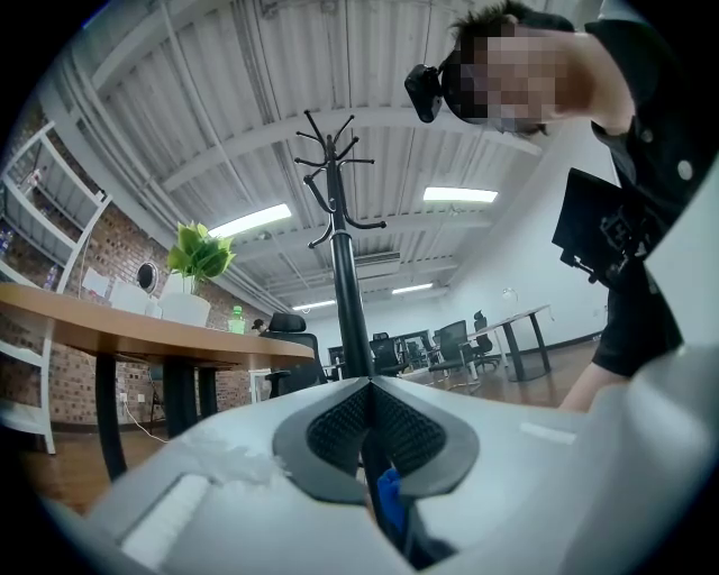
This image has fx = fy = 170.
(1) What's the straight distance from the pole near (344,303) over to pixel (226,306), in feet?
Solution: 12.3
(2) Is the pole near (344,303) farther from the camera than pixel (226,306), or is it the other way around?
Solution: pixel (226,306)
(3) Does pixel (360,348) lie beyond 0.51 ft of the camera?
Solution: yep
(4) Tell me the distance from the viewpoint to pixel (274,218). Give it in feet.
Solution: 5.8
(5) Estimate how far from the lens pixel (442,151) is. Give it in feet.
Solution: 6.0
